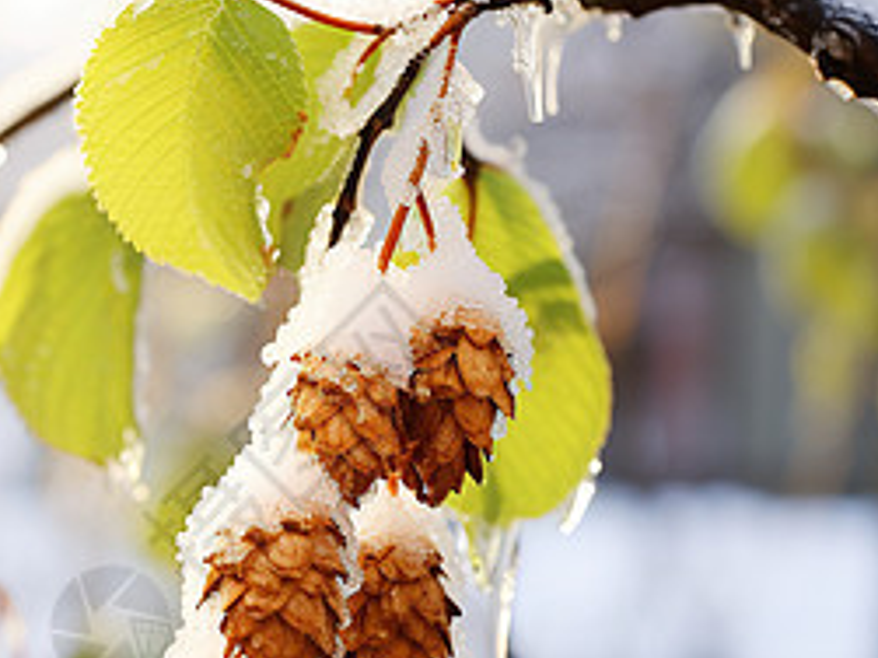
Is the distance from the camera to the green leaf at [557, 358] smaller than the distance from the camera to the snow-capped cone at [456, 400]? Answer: No
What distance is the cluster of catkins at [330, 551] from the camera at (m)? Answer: 0.246 metres
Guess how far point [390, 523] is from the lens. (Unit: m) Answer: 0.263 metres
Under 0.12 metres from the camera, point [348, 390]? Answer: No
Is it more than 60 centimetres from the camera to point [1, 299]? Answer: No
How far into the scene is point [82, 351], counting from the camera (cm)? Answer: 32.1 centimetres
